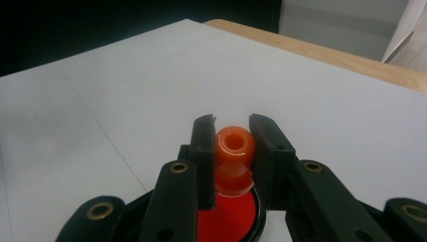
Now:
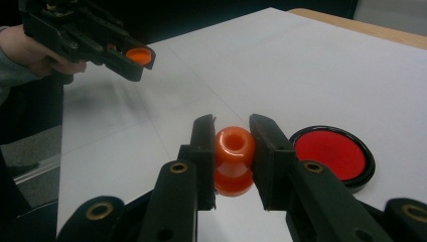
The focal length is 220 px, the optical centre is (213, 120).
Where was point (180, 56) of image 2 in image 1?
[72, 81]
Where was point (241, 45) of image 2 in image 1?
[147, 64]
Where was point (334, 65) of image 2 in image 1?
[242, 82]
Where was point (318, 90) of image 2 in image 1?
[222, 115]
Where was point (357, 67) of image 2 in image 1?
[263, 83]
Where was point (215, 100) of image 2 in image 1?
[100, 139]
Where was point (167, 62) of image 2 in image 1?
[53, 89]
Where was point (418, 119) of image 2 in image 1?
[317, 143]
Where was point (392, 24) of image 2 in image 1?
[310, 31]
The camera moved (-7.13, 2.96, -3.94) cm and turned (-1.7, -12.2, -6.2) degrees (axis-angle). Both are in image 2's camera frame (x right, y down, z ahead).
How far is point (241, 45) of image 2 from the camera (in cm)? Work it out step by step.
Same point in image 1: (147, 64)
Lens distortion: small
Corrected for the turn = (147, 64) rotated by (1.7, 12.2, 6.2) degrees = (202, 55)
Disparity in x = 202 − 241 = -39 px
Pixels from centre = 202 − 213 = -11 px
Depth = (focal length × move right − pixels from centre × move ahead) ÷ disparity = (220 × (-7.13) − (-11) × (-3.94)) ÷ (-39) = (-1568.6 − 43.34) ÷ (-39) = -1611.94 ÷ (-39) = 41.3 cm
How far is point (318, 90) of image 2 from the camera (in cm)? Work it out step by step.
Same point in image 1: (222, 115)
Lens distortion: small
Corrected for the turn = (222, 115) rotated by (1.7, 12.2, 6.2) degrees = (271, 112)
Disparity in x = 271 − 318 = -47 px
Pixels from centre = 271 − 213 = 58 px
Depth = (focal length × move right − pixels from centre × move ahead) ÷ disparity = (220 × (-7.13) − 58 × (-3.94)) ÷ (-47) = (-1568.6 − (-228.52)) ÷ (-47) = -1340.08 ÷ (-47) = 28.5 cm
